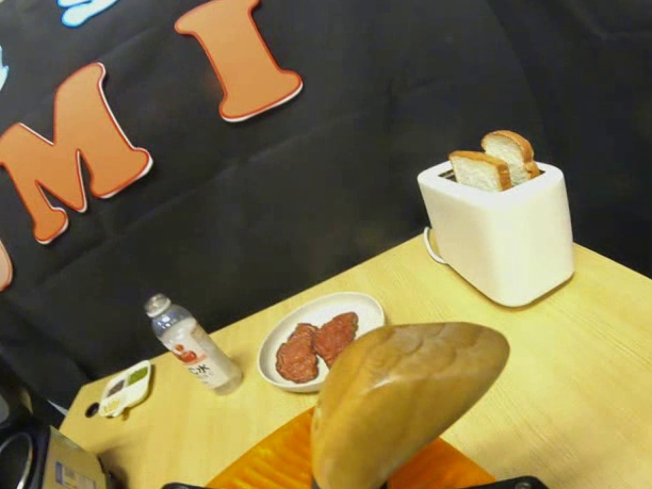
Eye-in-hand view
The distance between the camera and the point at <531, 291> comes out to 332 millimeters.
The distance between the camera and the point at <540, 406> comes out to 229 millimeters.
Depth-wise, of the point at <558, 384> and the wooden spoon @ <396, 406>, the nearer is the wooden spoon @ <396, 406>.
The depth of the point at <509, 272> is 328 millimeters.
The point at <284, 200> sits 630 millimeters from the camera.
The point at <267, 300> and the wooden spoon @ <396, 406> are 656 millimeters apart.
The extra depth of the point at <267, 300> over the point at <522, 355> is 406 millimeters.
